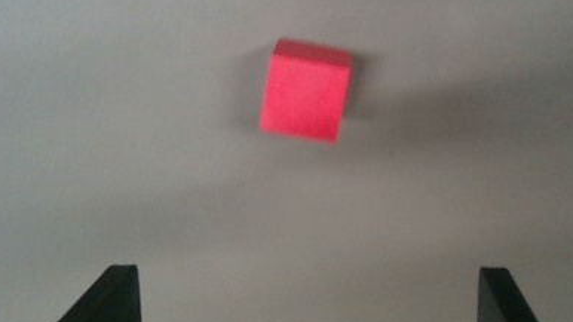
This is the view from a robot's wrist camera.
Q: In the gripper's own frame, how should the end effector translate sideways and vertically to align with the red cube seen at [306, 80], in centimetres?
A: Left by 0.8 cm, up by 5.6 cm.
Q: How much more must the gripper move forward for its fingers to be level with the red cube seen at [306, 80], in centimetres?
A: 10.2 cm.
